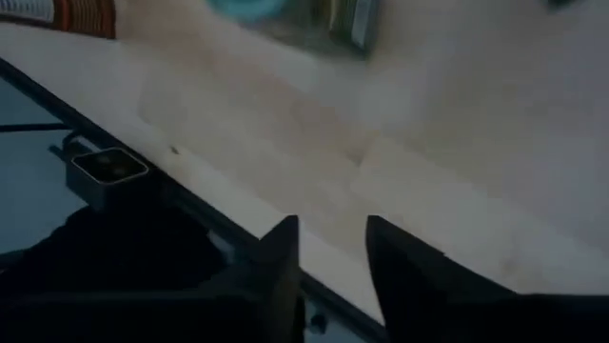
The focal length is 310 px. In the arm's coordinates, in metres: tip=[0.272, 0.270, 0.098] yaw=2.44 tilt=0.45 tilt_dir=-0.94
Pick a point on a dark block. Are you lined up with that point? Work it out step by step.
Dark block: pixel (105, 167)
Spot straight below the gripper: (389, 165)
Gap right in the image ≈ -0.210 m
Gap up in the image ≈ -0.013 m
Image right, in the arm's axes = (cos(yaw), sin(yaw)) = (cos(2.44), sin(2.44)) = (-0.764, 0.645)
Image up, in the arm's axes = (-sin(yaw), cos(yaw)) = (-0.645, -0.764)
Move = gap right · image right + gap up · image up = -0.210 · (-0.764, 0.645) + (-0.013) · (-0.645, -0.764) = (0.169, -0.126) m
New position = tip + move = (0.272, 0.270) + (0.169, -0.126) = (0.441, 0.144) m
Length of the move = √(0.169² + (-0.126)²) = 0.211 m
Lined up (within 0.02 m)? 0.211 ≥ 0.02, so no
